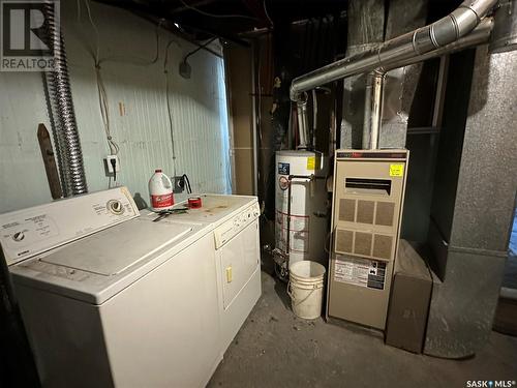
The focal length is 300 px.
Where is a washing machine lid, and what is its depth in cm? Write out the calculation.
Position in the image: (117, 246)
Edge pixels: (41, 261), (191, 228)
Size in the image = √((191 - 41)² + (261 - 228)²) = 154 px
Real size ≈ 63.2 cm
Depth = focal length × real size / size in the image = 300 × 63.2 / 154 = 123.1 cm
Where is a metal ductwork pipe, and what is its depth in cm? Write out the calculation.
Position in the image: (372, 109)
Edge pixels: (369, 148), (375, 70)
Size in the image = √((375 - 369)² + (148 - 70)²) = 78 px
Real size ≈ 41.9 cm
Depth = focal length × real size / size in the image = 300 × 41.9 / 78 = 161.2 cm
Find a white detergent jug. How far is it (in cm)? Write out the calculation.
Position in the image: (160, 191)
Edge pixels: (158, 169), (162, 210)
Size in the image = √((162 - 158)² + (210 - 169)²) = 41 px
Real size ≈ 23.8 cm
Depth = focal length × real size / size in the image = 300 × 23.8 / 41 = 174.1 cm
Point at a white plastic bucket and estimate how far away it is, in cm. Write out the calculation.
Position in the image: (306, 289)
Edge pixels: (305, 260), (306, 319)
Size in the image = √((306 - 305)² + (319 - 260)²) = 59 px
Real size ≈ 38.0 cm
Depth = focal length × real size / size in the image = 300 × 38.0 / 59 = 193.2 cm
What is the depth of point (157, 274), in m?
1.15
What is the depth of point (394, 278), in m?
1.66
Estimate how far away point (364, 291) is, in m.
1.77
